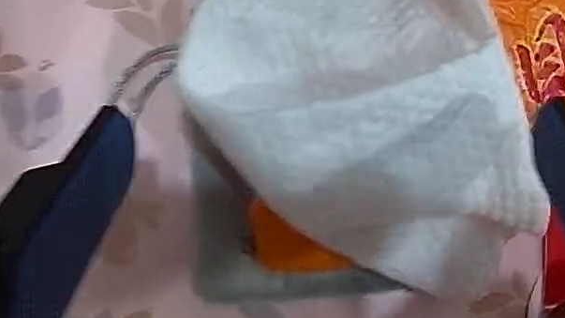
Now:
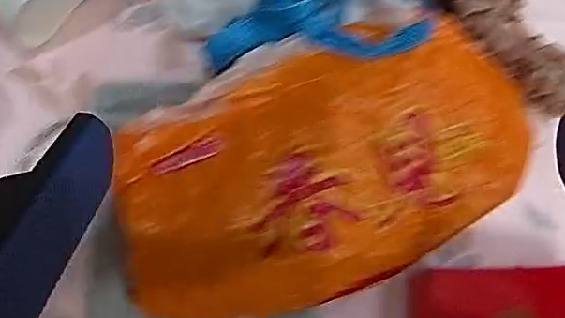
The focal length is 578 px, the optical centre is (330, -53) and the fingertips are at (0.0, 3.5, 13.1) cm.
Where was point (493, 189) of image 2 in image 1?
out of view
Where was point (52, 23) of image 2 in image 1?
out of view
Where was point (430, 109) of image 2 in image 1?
out of view
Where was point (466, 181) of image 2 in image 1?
out of view
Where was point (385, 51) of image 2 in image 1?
out of view
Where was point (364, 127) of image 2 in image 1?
[506, 33]
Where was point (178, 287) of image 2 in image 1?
[299, 233]
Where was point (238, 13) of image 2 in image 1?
out of view
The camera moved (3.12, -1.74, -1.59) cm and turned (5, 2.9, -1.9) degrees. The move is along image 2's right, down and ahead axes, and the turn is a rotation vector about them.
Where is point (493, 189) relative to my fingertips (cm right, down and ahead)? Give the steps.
Same point in image 1: out of view, so can't triangulate
Depth ~ 18.5 cm
Right of the camera ~ 5.7 cm
Down from the camera ~ 8.5 cm
From the fingertips = (right, down, depth) - fingertips = (5.7, 8.5, 18.5) - (0.0, 3.5, 13.1) = (5.7, 5.0, 5.4) cm
Would the fingertips close on that exact spot? no
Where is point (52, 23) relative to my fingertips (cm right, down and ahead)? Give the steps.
Same point in image 1: out of view, so can't triangulate
Depth ~ 20.2 cm
Right of the camera ~ -10.6 cm
Down from the camera ~ 2.9 cm
From the fingertips = (right, down, depth) - fingertips = (-10.6, 2.9, 20.2) - (0.0, 3.5, 13.1) = (-10.6, -0.6, 7.1) cm
Would the fingertips close on that exact spot? no
